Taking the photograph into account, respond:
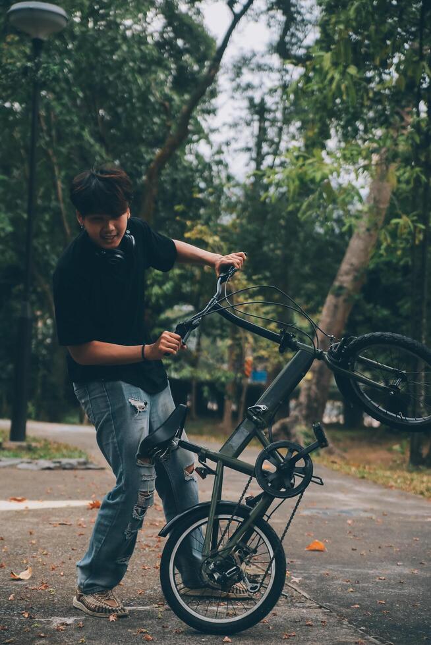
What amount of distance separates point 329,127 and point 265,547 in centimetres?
976

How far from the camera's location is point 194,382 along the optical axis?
2709cm

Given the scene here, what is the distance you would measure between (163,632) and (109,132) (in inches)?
706

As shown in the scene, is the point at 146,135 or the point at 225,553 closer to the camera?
the point at 225,553

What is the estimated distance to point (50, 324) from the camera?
28.2 metres

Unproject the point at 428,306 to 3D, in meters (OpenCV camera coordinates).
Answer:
(5.12, -0.39, 19.38)

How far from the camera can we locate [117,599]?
383 cm

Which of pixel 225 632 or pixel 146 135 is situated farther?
pixel 146 135

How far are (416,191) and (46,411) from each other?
52.5 ft

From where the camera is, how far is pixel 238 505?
361 cm

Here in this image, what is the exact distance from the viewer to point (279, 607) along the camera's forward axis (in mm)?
3959

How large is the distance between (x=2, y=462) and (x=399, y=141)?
687 cm

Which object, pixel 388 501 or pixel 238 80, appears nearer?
pixel 388 501

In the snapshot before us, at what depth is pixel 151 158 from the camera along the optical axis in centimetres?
1981

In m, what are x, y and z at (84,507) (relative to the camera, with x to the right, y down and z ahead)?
(-1.09, 1.54, 6.74)

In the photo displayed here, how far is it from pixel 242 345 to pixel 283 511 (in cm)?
1450

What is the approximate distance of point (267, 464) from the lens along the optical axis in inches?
156

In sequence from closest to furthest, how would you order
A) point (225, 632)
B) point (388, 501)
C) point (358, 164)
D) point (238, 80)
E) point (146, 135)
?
point (225, 632), point (388, 501), point (358, 164), point (146, 135), point (238, 80)

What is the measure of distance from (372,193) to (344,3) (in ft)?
16.1

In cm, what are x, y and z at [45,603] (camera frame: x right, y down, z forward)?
(-82, 136, 391)

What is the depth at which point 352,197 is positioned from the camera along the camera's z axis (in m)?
11.9

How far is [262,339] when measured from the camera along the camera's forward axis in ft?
69.7

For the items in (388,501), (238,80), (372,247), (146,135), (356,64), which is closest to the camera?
(388,501)
